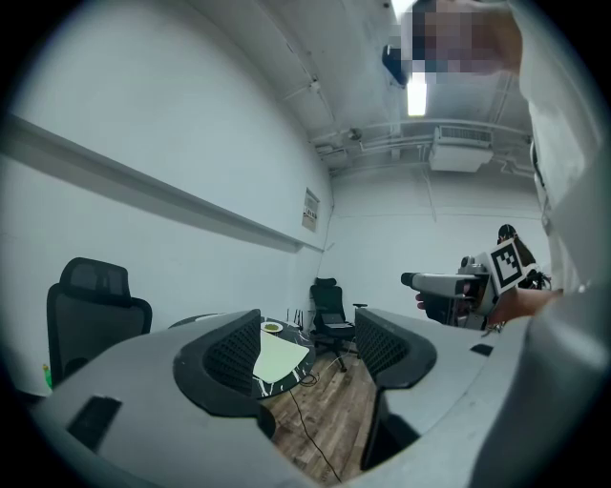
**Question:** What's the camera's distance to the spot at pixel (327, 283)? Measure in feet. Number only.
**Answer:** 7.5

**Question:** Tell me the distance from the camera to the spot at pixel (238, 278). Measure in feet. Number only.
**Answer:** 3.9

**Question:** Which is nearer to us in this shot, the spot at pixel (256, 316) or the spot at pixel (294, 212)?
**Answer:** spot at pixel (256, 316)

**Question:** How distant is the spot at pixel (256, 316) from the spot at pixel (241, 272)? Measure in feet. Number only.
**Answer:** 4.2

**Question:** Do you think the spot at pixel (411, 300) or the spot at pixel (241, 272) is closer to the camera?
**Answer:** spot at pixel (241, 272)

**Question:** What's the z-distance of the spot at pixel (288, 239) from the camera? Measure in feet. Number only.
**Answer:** 6.0

